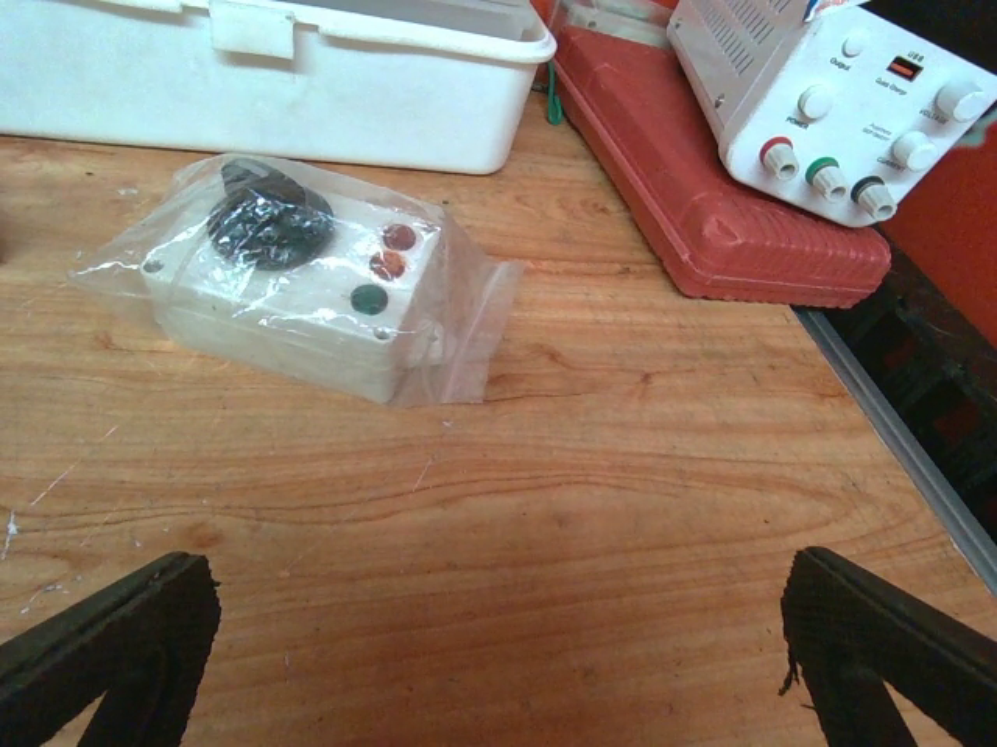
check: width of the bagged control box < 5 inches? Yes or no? Yes.
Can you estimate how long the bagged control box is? Approx. 4.8 inches.
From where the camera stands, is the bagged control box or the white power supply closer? The bagged control box.
